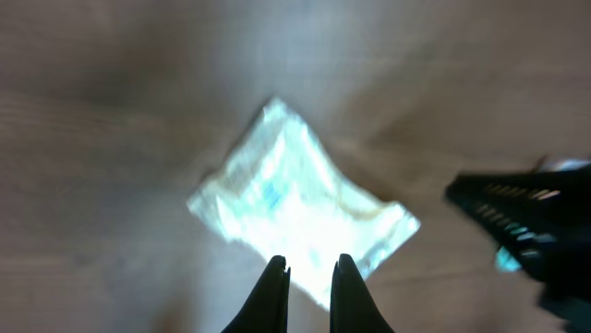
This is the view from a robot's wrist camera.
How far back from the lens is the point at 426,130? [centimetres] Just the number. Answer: 34.3
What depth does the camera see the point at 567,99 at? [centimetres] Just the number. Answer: 36.9
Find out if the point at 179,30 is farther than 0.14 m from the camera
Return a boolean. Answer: True
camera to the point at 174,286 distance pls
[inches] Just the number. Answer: 13.7
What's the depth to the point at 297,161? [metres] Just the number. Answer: 0.307
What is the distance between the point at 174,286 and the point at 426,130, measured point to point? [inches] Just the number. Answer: 13.5
